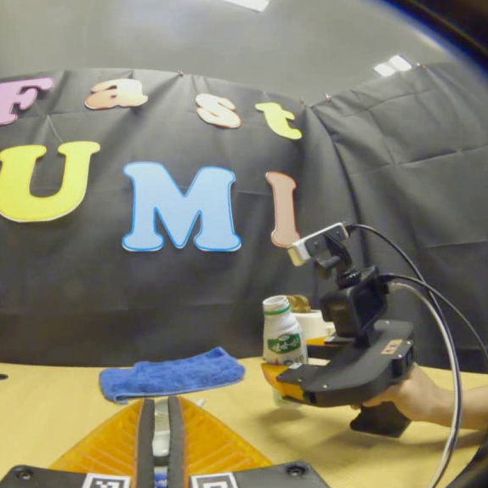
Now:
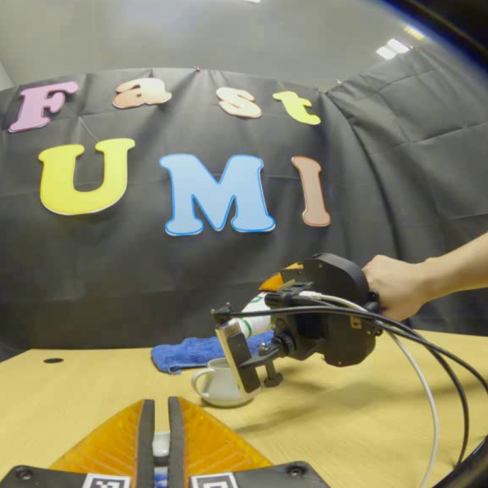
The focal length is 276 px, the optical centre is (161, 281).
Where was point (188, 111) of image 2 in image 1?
[162, 117]
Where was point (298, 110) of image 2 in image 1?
[280, 122]
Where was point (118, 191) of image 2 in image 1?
[76, 199]
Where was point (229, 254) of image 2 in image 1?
[188, 274]
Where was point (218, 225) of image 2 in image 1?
[180, 242]
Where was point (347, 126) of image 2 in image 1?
[329, 143]
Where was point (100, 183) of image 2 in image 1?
[58, 188]
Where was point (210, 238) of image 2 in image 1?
[169, 255]
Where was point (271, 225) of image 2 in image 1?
[236, 245]
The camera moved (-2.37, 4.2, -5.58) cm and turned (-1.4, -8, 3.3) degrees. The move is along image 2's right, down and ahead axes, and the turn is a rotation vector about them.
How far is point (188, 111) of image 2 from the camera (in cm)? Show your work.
In image 1: (162, 117)
Lens distortion: too large to triangulate
Estimated depth ≈ 86.1 cm
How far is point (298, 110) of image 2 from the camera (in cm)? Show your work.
In image 1: (280, 122)
Lens distortion: too large to triangulate
Estimated depth ≈ 89.4 cm
